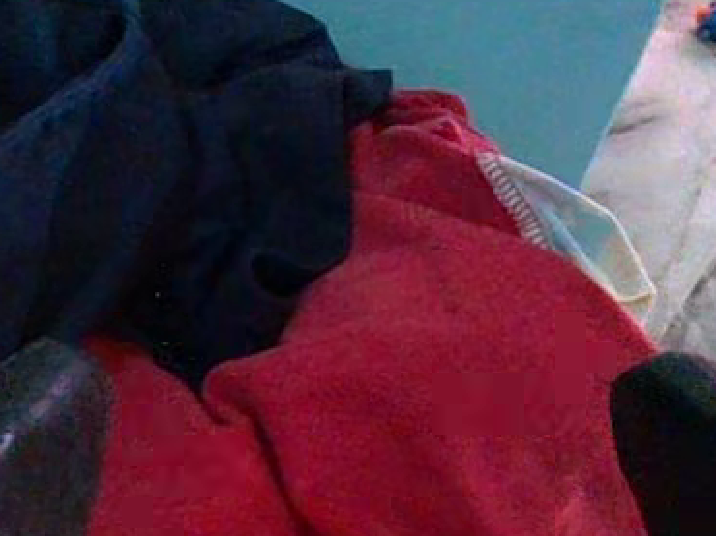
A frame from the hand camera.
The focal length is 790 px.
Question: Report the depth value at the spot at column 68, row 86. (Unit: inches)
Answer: around 7.7 in

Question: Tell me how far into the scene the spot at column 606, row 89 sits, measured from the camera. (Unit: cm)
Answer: around 32.7 cm

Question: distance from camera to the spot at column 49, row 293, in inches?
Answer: around 7.1 in

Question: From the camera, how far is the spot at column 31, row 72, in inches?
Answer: around 8.1 in

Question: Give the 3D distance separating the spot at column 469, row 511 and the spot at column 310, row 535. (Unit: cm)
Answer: around 3.3 cm

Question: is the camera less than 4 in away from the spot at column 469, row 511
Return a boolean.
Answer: false

